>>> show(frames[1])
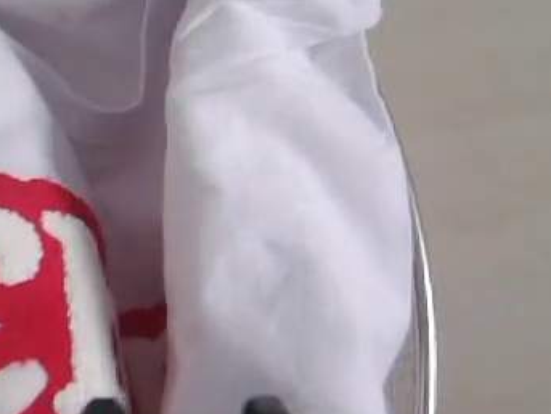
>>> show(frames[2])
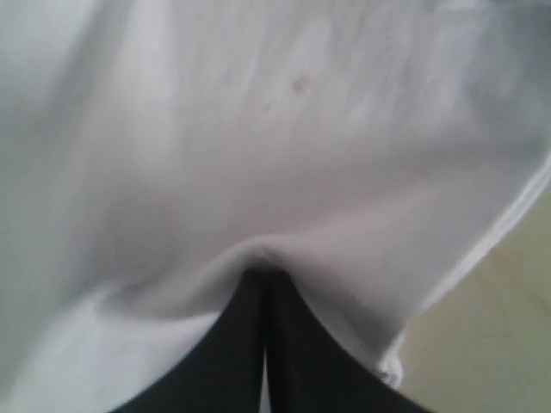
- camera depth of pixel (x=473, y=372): 10.7cm
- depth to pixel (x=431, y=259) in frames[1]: 32.9cm
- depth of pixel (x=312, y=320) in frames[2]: 9.0cm
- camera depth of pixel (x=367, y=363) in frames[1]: 21.3cm
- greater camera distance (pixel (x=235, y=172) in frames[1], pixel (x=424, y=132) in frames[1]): pixel (x=424, y=132) in frames[1]
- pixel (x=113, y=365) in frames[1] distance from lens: 22.8cm
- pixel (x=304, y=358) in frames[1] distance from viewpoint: 20.7cm
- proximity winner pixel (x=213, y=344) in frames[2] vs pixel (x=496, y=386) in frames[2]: pixel (x=213, y=344) in frames[2]
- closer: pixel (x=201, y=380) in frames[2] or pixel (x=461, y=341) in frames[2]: pixel (x=201, y=380) in frames[2]
